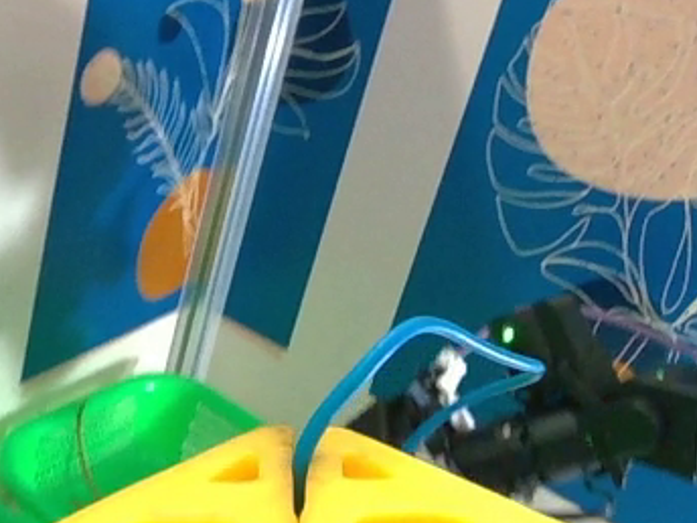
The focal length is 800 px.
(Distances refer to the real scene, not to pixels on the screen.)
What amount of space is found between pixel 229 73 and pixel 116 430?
0.409 metres

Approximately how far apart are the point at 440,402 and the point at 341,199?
1.015 feet

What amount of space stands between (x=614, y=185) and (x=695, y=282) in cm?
11.4

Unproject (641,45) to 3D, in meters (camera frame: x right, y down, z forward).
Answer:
(0.267, -0.198, 0.731)

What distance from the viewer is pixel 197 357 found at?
1.010 metres

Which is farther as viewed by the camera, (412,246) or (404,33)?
(412,246)

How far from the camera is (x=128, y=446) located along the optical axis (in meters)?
0.890

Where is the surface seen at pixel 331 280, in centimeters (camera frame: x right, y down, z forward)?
(-2.1, 2.1, 92.6)

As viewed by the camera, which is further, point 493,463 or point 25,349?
point 25,349

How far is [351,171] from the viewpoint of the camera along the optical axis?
2.896 ft

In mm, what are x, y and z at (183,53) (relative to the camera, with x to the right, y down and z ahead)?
(-164, -206, 767)

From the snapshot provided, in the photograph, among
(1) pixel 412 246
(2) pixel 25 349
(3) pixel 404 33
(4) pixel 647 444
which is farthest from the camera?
(1) pixel 412 246

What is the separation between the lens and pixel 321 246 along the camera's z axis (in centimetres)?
92.1

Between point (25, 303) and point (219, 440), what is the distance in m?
0.274

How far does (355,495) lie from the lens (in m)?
0.078

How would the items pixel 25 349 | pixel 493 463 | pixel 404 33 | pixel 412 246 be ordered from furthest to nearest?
pixel 412 246 > pixel 404 33 > pixel 25 349 > pixel 493 463

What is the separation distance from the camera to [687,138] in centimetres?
73.5

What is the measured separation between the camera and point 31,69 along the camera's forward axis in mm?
600

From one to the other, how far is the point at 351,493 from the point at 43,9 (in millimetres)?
597

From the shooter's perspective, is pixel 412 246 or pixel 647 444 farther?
pixel 412 246

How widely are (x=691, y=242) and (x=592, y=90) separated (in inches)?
6.54

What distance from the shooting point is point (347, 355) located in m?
0.940

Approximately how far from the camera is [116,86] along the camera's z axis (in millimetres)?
700
